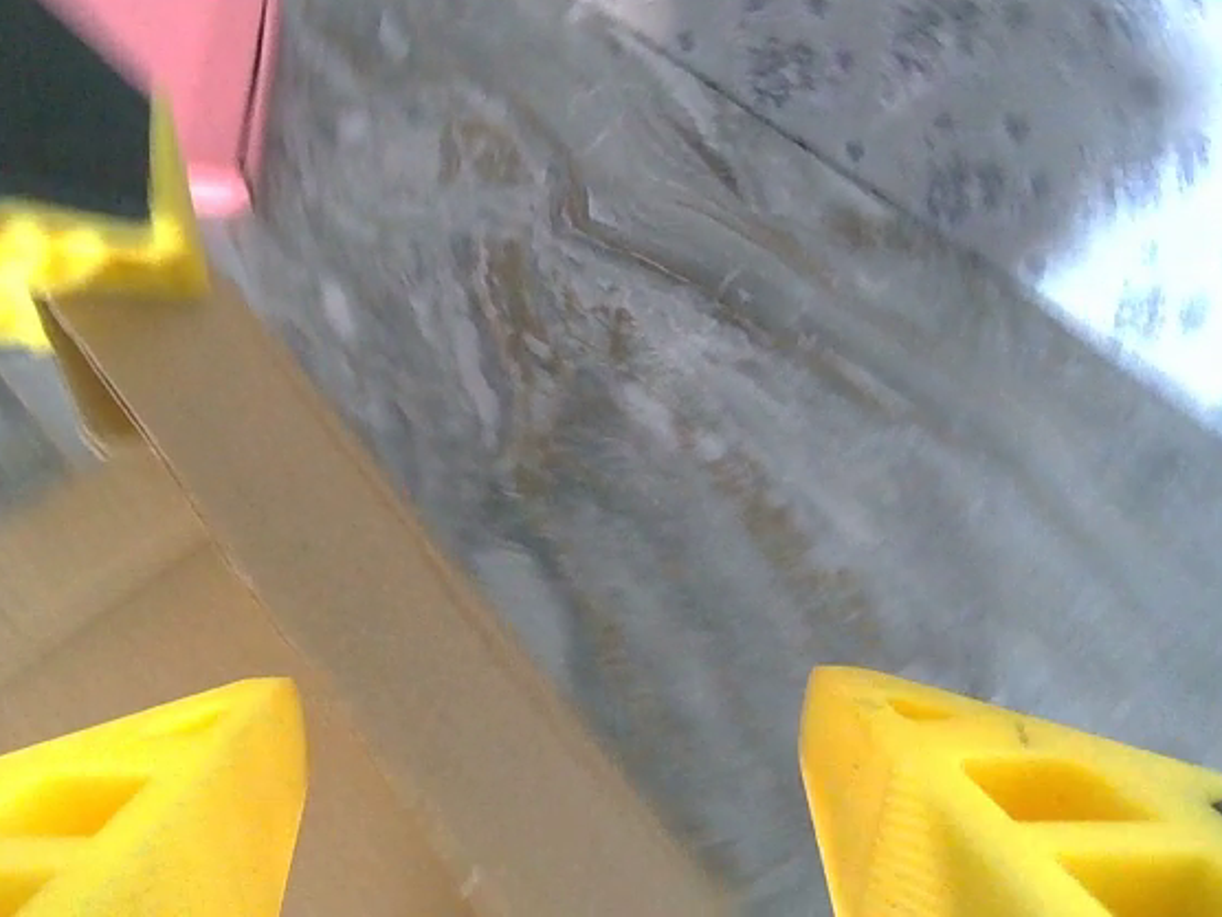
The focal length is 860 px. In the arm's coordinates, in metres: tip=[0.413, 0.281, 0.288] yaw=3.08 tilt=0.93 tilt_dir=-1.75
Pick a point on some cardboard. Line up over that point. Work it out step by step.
Cardboard: at (238, 542)
Going straight down, the gripper lands at: (447, 800)
Error right in the picture: about -0.049 m
Error up in the picture: about 0.039 m
Picture right, in the arm's axes = (cos(yaw), sin(yaw)) = (cos(3.08), sin(3.08)) = (-0.998, 0.062)
Picture up, in the arm's axes = (-sin(yaw), cos(yaw)) = (-0.062, -0.998)
Move = error right * picture right + error up * picture up = -0.049 * (-0.998, 0.062) + 0.039 * (-0.062, -0.998) = (0.046, -0.042) m
Goal = tip + move = (0.413, 0.281) + (0.046, -0.042) = (0.459, 0.239) m
Distance to move = sqrt(0.046^2 + (-0.042)^2) = 0.062 m
Lined up to begin with (within 0.02 m)? 0.062 >= 0.02, so no
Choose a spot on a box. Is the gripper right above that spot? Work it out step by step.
Box: at (187, 31)
Going straight down, the gripper lands at: (447, 800)
Error right in the picture: about -0.145 m
Error up in the picture: about 0.350 m
Picture right, in the arm's axes = (cos(yaw), sin(yaw)) = (cos(3.08), sin(3.08)) = (-0.998, 0.062)
Picture up, in the arm's axes = (-sin(yaw), cos(yaw)) = (-0.062, -0.998)
Move = error right * picture right + error up * picture up = -0.145 * (-0.998, 0.062) + 0.350 * (-0.062, -0.998) = (0.123, -0.358) m
Goal = tip + move = (0.413, 0.281) + (0.123, -0.358) = (0.536, -0.077) m
Distance to move = sqrt(0.123^2 + (-0.358)^2) = 0.379 m
Lined up (within 0.02 m)? 0.379 >= 0.02, so no
